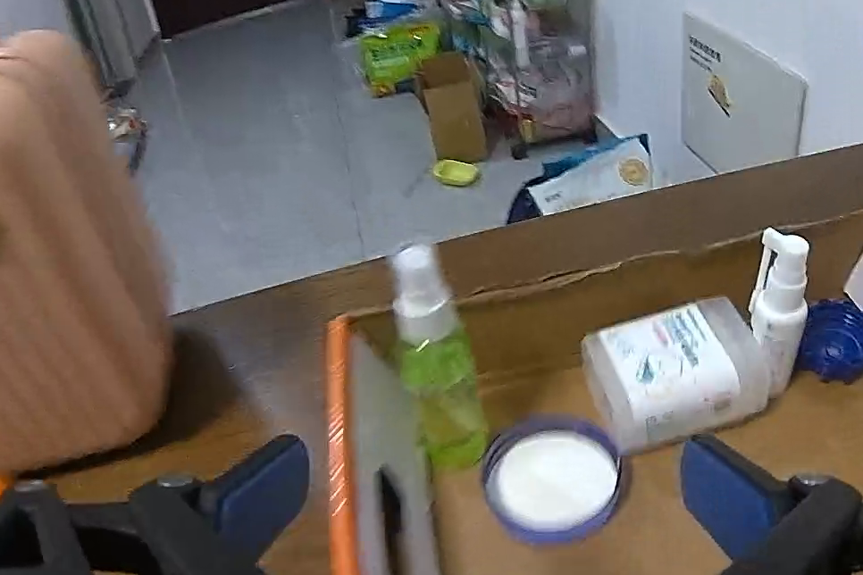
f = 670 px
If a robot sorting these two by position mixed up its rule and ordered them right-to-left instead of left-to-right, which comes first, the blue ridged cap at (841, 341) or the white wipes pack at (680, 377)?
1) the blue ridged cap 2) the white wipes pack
1
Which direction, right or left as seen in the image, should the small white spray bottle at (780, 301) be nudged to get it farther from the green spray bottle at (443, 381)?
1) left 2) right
2
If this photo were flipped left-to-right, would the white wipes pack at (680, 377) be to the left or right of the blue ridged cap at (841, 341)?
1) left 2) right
2
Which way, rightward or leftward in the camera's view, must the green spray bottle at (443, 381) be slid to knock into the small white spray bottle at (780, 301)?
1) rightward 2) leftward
1
